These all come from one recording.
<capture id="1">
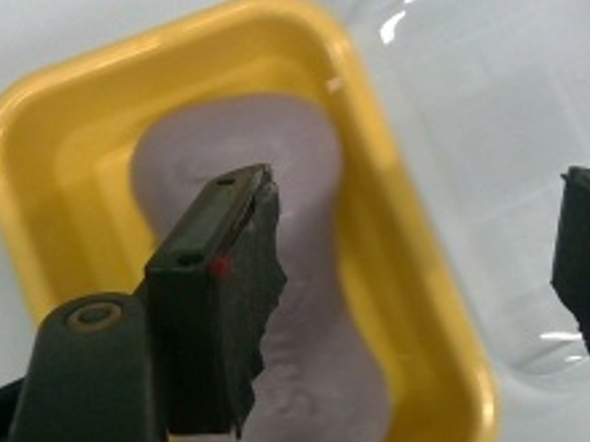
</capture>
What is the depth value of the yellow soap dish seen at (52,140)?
It's roughly 15.3 cm from the lens.

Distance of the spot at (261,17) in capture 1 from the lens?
I'd estimate 14.2 cm.

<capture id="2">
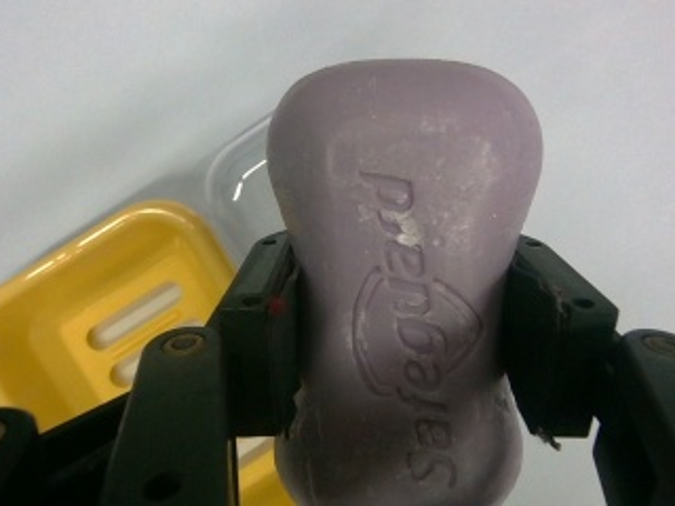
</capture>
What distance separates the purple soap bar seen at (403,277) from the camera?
It's about 7.2 cm away.

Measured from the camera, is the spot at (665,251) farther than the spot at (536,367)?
yep

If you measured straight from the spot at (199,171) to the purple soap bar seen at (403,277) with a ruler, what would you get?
Approximately 14.7 cm.

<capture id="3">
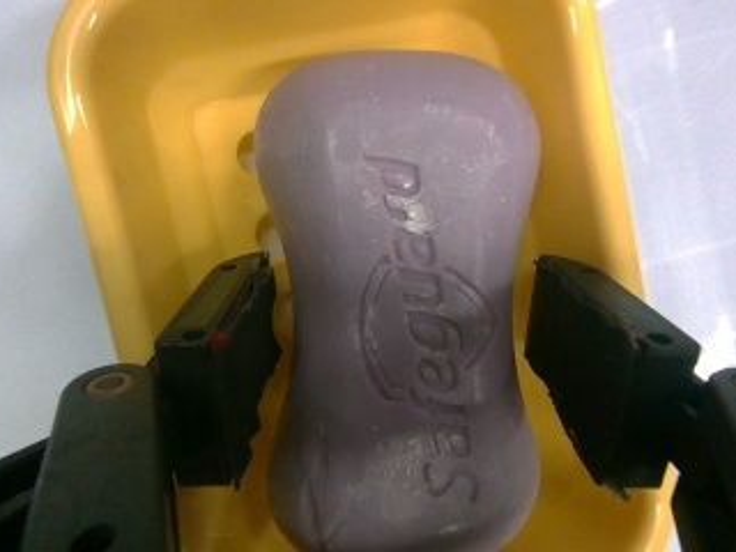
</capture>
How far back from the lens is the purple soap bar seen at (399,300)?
Roughly 7.1 cm from the viewpoint.

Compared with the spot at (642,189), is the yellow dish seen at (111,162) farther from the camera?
nope

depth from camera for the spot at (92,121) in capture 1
Maybe 15.7 cm.

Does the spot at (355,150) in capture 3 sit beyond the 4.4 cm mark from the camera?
yep

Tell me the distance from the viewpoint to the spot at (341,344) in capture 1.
About 13.8 cm.

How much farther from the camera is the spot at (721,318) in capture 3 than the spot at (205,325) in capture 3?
Around 6.6 cm, I think.

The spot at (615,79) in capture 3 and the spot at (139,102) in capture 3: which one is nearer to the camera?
Looks like the spot at (139,102) in capture 3.

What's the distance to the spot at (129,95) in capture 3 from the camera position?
I'd say 8.5 cm.

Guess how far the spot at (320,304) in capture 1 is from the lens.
13.2 cm or so.

